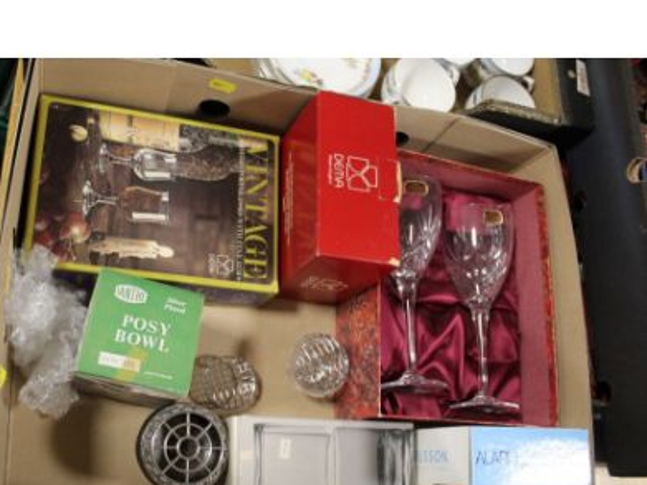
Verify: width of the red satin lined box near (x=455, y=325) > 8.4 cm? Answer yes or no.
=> yes
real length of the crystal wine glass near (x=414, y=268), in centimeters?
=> Probably 21.3 cm.
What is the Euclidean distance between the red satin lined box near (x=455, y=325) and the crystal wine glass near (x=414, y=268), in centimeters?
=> Just about 8.0 cm.
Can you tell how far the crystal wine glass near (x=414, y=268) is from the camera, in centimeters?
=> About 97.7 cm from the camera.
